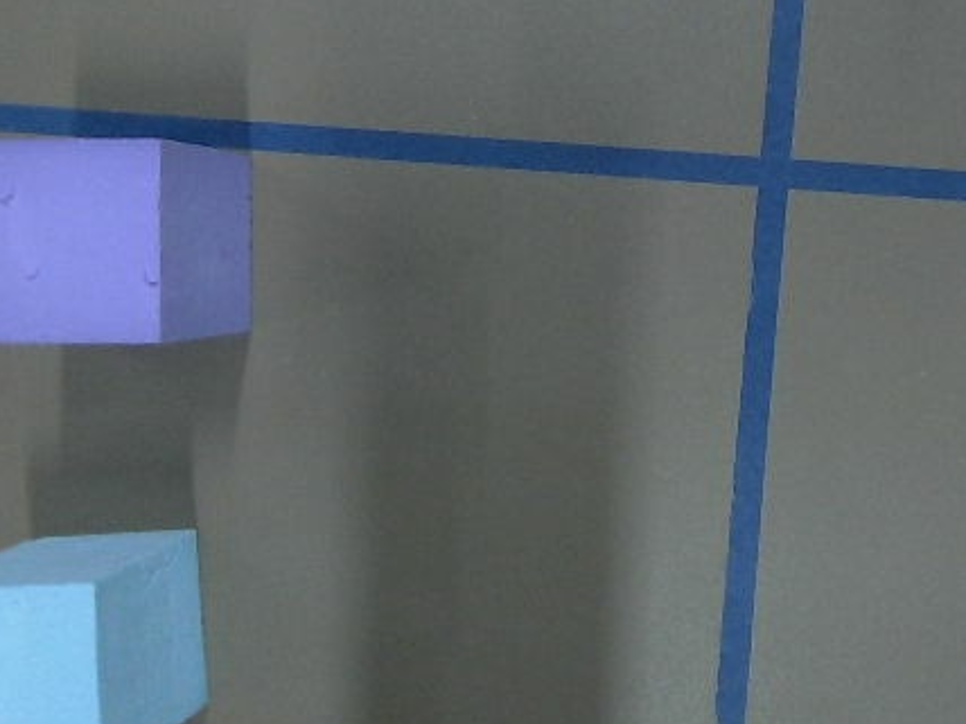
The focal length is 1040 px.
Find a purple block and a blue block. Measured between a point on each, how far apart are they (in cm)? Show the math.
Purple block: at (104, 242), depth: about 30.4 cm
Blue block: at (57, 655), depth: about 29.9 cm
Offset across the image: about 12.0 cm
Depth offset = 30.4 - 29.9 = 0.5 cm
Total distance = sqrt(offset across the image^2 + depth offset^2) = sqrt(12.0^2 + 0.5^2) = 12.0 cm
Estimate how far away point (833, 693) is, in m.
0.349
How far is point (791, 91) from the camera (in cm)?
35.1
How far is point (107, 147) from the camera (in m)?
0.304
